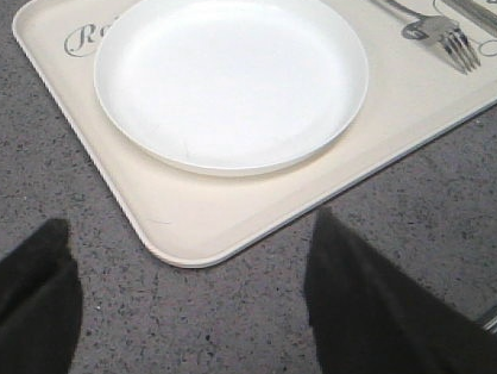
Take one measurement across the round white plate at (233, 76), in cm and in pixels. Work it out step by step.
Actual span ~ 18.0 cm
Opposite edges: (94, 77), (366, 77)
Span in pixels = 366 - 94 = 272 px
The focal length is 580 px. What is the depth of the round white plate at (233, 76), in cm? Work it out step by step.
Distance from the camera = focal length * actual span / span in pixels = 580 * 18.0 / 272 = 38.4 cm
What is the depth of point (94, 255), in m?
0.32
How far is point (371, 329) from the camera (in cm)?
8.9
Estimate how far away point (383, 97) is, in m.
0.39
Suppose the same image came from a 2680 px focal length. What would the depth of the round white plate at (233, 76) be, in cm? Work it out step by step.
Distance from the camera = focal length * actual span / span in pixels = 2680 * 18.0 / 272 = 177.4 cm
